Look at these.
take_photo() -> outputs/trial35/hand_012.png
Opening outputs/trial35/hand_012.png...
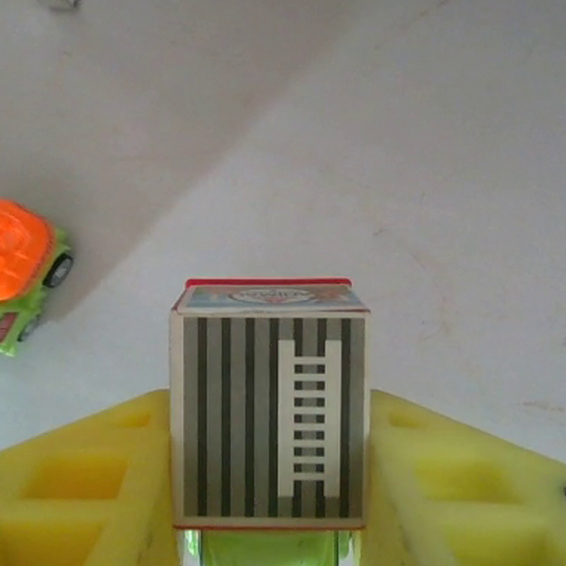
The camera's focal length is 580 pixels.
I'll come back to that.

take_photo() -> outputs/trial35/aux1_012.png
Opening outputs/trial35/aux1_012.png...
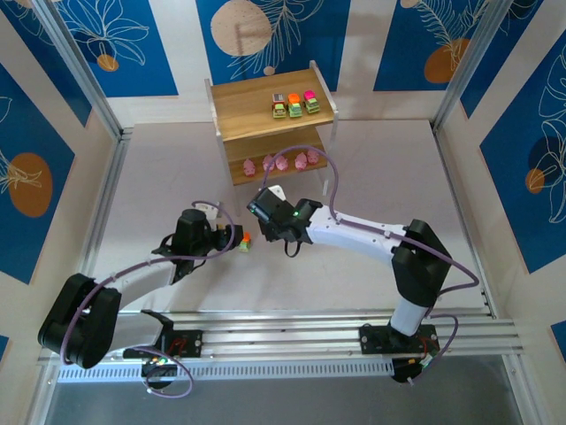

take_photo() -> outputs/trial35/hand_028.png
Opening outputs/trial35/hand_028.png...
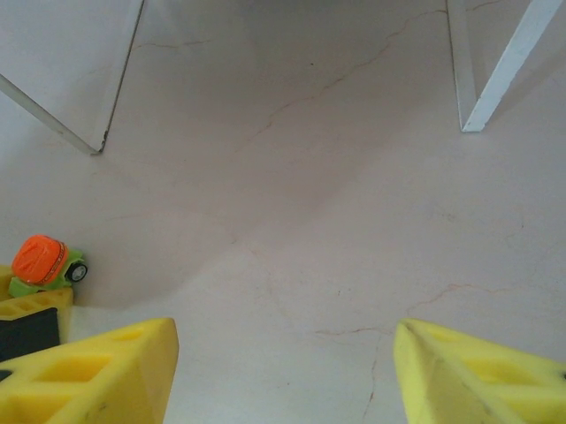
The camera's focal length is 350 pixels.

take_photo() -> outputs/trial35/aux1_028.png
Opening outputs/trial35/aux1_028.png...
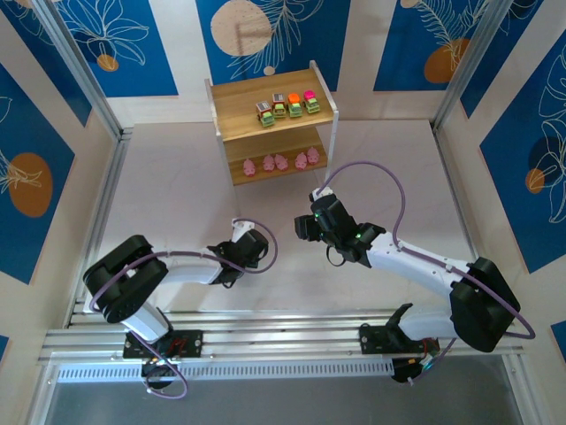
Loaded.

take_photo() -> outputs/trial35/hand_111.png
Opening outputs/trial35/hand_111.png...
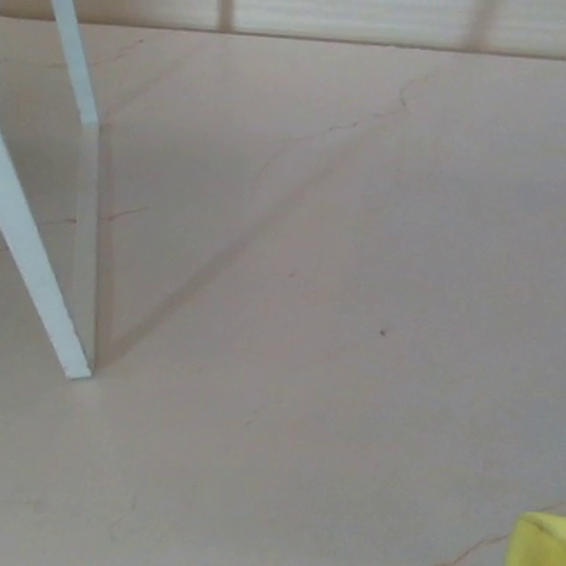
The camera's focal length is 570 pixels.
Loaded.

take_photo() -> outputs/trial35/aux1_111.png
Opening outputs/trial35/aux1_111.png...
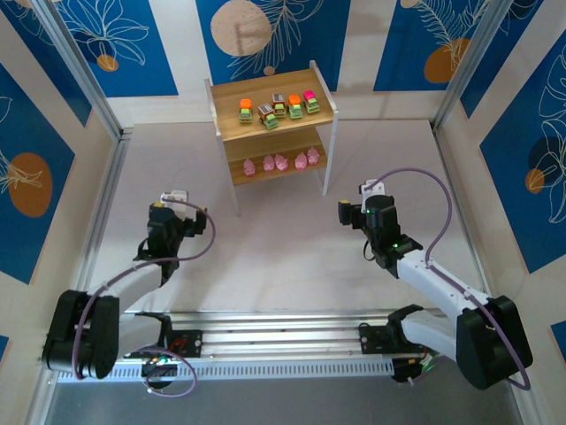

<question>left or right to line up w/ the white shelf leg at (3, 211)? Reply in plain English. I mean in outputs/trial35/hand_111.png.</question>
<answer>Pretty sure it's left.</answer>
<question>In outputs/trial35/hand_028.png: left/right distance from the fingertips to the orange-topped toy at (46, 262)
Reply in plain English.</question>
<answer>Roughly 14.9cm to the left for the orange-topped toy at (46, 262).</answer>
